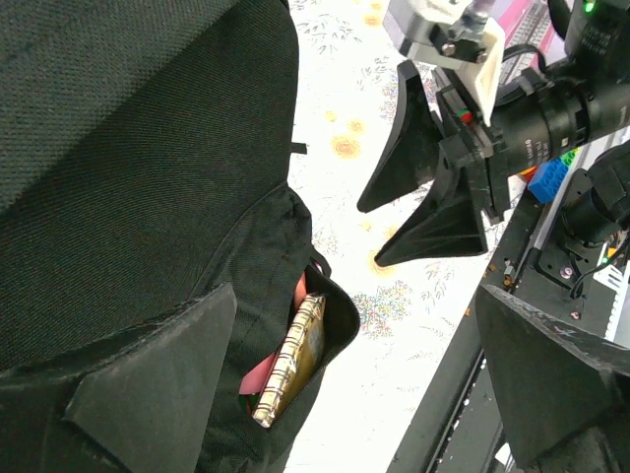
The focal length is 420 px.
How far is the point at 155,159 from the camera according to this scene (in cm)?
19.4

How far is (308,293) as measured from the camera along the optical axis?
13.59 inches

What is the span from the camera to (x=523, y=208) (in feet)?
1.832

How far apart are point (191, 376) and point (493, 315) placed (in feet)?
0.289

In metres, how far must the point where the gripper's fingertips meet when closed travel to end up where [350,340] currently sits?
0.188

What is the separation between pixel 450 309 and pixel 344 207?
0.175 m

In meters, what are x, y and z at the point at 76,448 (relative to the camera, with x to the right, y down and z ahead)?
(-0.039, 0.035, 0.072)

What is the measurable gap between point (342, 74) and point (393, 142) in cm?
37.1

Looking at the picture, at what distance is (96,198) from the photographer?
6.81 inches

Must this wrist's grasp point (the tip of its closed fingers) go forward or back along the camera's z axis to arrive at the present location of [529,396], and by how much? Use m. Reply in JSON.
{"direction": "back", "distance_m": 0.052}

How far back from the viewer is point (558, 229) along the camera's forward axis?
20.60 inches

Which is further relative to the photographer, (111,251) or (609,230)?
(609,230)

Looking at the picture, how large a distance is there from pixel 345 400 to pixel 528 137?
0.295 meters

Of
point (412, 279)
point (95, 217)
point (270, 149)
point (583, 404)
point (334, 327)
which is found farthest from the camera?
point (412, 279)

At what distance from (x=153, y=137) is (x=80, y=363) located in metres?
0.126

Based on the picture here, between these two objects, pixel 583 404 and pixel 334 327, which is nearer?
pixel 583 404

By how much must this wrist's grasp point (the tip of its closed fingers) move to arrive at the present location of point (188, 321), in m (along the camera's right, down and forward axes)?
(-0.046, 0.002, -0.033)

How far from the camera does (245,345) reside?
27.5cm

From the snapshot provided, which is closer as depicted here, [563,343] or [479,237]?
[563,343]

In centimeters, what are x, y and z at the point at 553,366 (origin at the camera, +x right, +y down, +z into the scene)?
(5.0, 2.7, 8.4)

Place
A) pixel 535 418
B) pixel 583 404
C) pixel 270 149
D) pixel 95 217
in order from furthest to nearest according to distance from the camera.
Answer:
pixel 270 149
pixel 95 217
pixel 535 418
pixel 583 404

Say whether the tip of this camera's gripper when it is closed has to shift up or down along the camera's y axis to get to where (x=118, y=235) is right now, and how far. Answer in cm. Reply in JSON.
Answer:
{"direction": "up", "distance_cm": 2.1}

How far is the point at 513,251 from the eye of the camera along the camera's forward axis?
53.0 centimetres

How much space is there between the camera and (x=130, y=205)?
19.0 centimetres

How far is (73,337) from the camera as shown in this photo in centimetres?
17.9

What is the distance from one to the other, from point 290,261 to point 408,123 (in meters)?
0.128

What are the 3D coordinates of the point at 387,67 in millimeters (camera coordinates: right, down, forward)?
(113, -262, 650)
